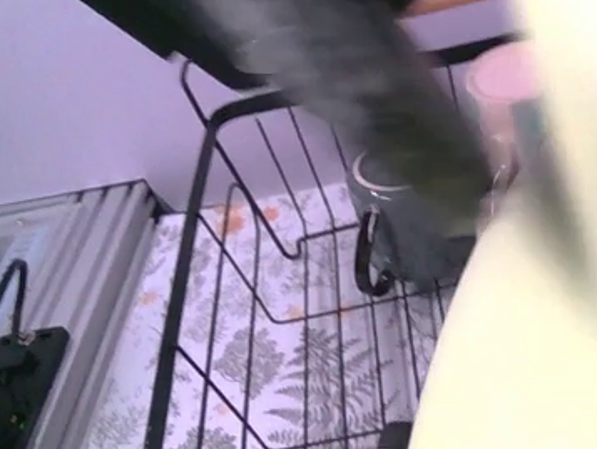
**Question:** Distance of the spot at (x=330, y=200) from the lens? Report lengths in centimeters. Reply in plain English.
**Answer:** The spot at (x=330, y=200) has a depth from the camera of 71.4 centimeters.

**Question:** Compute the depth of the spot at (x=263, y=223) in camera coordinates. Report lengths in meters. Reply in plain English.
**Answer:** The range from the camera to the spot at (x=263, y=223) is 0.689 meters.

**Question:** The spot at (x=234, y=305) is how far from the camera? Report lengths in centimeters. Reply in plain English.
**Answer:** Looking through the camera, the spot at (x=234, y=305) is about 64.9 centimeters away.

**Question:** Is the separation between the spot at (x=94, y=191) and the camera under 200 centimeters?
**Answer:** Yes

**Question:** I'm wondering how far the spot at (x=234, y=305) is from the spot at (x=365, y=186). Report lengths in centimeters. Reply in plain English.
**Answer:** A string stretched from the spot at (x=365, y=186) to the spot at (x=234, y=305) would measure 18.6 centimeters.

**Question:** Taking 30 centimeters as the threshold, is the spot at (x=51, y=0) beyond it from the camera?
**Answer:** Yes

